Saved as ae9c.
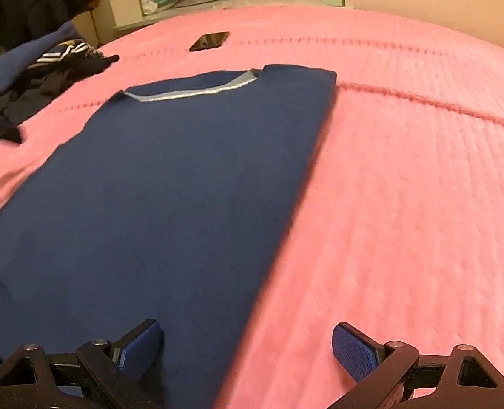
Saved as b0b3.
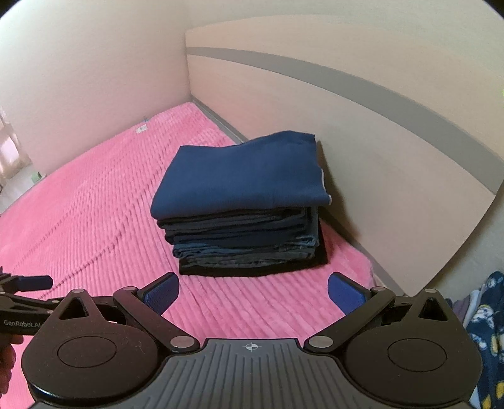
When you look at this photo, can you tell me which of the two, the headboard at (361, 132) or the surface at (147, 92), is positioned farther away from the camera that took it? Farther: the surface at (147, 92)
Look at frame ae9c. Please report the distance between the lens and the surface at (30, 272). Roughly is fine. Estimated at 20 cm.
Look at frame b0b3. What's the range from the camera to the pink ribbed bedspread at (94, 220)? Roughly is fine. I'd say 69 cm.
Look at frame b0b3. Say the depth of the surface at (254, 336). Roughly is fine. 40 cm from the camera.
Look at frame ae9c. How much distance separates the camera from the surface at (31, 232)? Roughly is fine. The surface at (31, 232) sits about 24 cm away.
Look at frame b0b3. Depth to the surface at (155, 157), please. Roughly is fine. Looks like 92 cm.
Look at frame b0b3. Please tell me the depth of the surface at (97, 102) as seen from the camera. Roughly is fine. I'd estimate 104 cm.
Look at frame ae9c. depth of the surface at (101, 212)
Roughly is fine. 24 cm from the camera.
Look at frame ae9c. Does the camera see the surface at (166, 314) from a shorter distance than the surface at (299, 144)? Yep
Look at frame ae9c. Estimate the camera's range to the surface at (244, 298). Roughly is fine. It's about 18 cm away.
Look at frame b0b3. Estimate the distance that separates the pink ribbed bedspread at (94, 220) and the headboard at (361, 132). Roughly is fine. That's roughly 84 cm.
